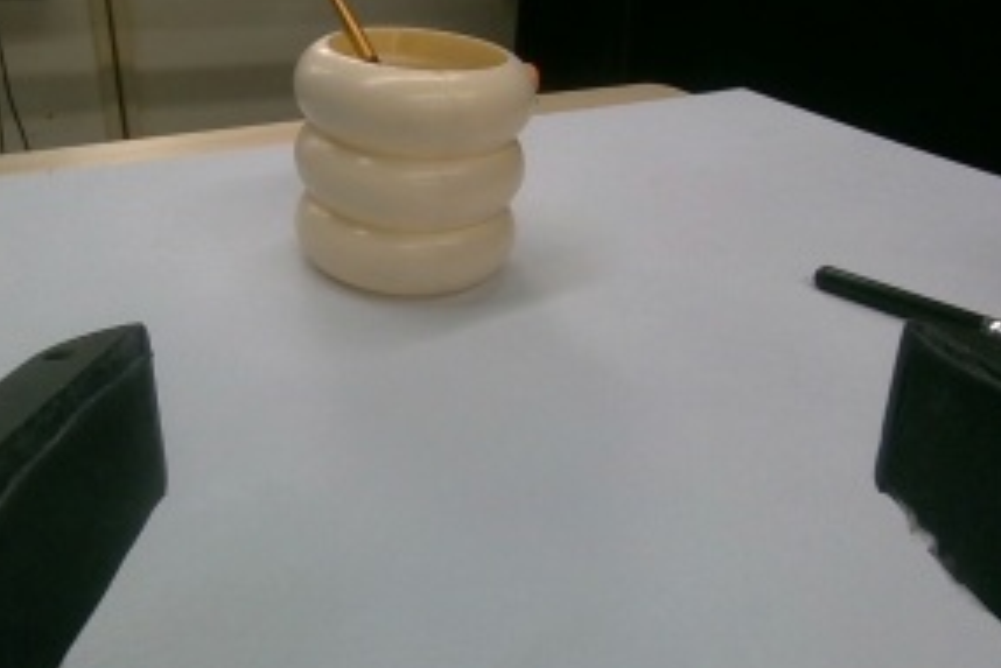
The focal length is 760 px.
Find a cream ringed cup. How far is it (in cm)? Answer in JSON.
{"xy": [411, 162], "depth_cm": 30.2}
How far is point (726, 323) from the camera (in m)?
0.342
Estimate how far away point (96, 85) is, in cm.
141.2
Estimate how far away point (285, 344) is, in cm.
29.8
